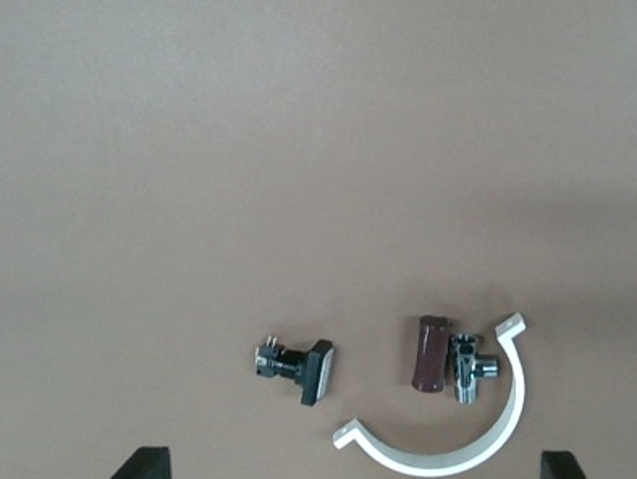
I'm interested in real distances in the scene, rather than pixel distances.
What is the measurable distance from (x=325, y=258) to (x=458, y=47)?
20.5 cm

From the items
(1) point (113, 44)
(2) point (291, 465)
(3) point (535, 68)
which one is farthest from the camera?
(2) point (291, 465)

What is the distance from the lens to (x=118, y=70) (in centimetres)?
53.2

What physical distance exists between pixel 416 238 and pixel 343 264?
0.066 metres

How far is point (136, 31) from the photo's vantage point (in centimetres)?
52.4

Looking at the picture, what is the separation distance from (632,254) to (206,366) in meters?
0.387

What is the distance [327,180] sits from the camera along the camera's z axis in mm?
529

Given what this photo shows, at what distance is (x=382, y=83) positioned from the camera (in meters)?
0.508

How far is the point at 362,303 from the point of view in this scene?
54.6 centimetres

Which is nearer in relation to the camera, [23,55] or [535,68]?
[535,68]

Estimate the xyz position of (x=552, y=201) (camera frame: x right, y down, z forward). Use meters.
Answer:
(0.196, -0.032, 0.508)

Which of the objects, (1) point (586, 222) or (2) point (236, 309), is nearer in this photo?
(1) point (586, 222)

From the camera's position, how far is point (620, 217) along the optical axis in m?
0.504

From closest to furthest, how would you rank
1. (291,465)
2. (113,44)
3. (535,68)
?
1. (535,68)
2. (113,44)
3. (291,465)

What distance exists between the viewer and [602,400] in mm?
536

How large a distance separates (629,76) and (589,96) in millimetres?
36

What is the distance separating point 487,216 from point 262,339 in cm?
22.4

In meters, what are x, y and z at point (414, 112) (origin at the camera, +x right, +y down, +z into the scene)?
(0.079, -0.104, 0.509)

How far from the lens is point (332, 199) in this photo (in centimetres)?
53.2

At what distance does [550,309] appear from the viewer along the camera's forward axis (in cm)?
52.6

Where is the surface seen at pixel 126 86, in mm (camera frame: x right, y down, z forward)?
(-155, -125, 534)

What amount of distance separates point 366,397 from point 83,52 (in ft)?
1.230

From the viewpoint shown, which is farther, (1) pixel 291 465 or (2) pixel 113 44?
(1) pixel 291 465
